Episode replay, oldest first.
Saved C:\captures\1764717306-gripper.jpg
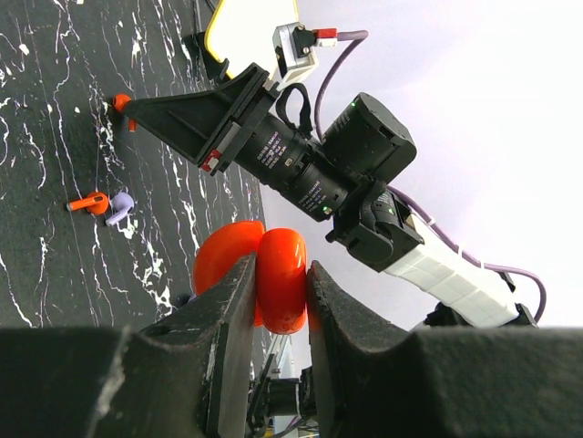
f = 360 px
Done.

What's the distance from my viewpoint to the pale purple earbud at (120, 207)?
28.9 centimeters

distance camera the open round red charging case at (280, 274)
13.5 centimeters

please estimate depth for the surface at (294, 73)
32.0 centimeters

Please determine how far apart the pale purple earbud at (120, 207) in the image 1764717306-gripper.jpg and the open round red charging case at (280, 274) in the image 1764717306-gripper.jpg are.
20.5 centimeters

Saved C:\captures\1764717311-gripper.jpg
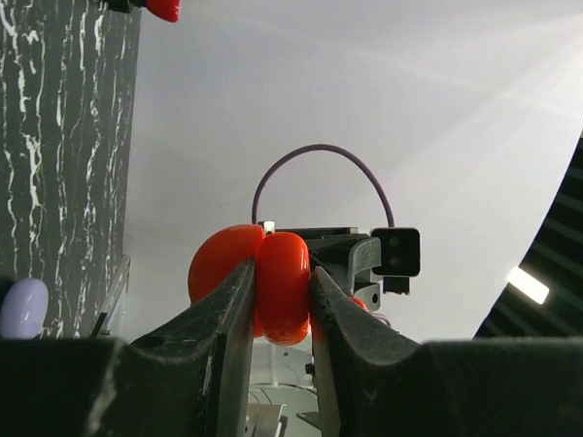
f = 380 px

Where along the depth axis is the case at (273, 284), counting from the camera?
13.3 centimeters

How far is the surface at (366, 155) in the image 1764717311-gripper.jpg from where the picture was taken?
78.9 centimeters

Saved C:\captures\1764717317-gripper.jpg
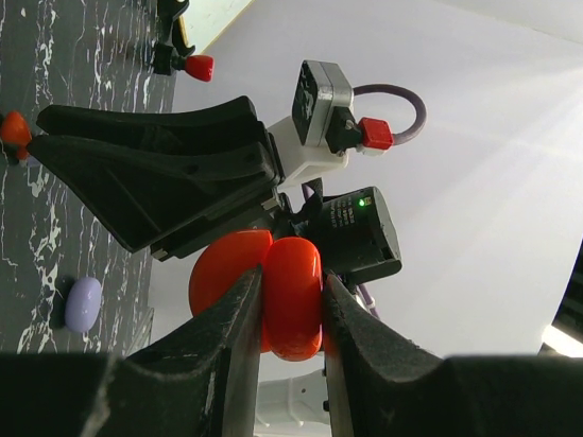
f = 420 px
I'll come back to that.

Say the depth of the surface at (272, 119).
83.0 centimeters

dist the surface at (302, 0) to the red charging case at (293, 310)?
81.0 centimeters

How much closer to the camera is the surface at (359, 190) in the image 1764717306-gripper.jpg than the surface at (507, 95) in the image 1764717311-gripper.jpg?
45.3 centimeters

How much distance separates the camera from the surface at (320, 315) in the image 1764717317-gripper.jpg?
13.8 centimeters

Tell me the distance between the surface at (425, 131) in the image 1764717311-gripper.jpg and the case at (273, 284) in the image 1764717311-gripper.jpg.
74.3 centimeters

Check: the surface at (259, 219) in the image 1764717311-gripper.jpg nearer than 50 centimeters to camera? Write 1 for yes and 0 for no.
0

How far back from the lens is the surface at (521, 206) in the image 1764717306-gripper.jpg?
76.5 centimeters

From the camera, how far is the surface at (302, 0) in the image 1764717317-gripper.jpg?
80.7 centimeters

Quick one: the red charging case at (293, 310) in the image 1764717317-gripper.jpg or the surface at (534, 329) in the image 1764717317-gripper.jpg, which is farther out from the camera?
The surface at (534, 329) in the image 1764717317-gripper.jpg

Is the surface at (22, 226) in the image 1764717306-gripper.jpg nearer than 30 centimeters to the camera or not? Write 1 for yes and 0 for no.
1

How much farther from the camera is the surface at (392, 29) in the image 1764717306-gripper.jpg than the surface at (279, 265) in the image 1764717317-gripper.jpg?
61.6 centimeters

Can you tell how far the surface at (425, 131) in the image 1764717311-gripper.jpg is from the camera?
79.0 centimeters

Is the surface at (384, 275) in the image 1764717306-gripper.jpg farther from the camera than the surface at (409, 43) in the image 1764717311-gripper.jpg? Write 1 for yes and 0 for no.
1

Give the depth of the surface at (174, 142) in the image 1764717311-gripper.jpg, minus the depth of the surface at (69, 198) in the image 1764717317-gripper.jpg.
38.8 centimeters

